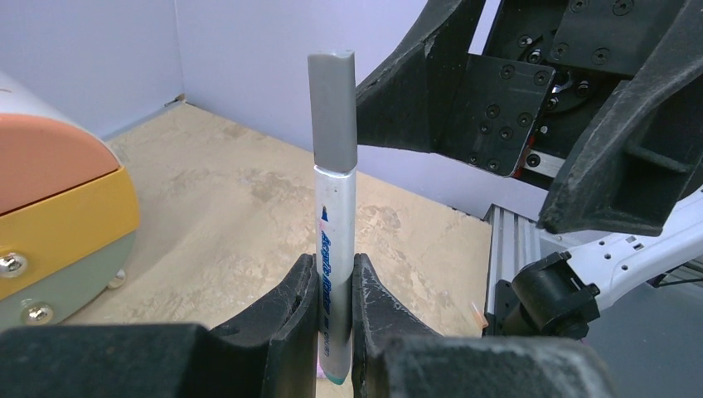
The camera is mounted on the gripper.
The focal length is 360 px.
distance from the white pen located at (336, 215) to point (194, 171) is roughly 23.3 in
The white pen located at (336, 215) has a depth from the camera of 4.1 in.
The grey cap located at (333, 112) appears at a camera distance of 3.6 in.
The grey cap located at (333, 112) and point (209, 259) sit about 18.1 in from each other.
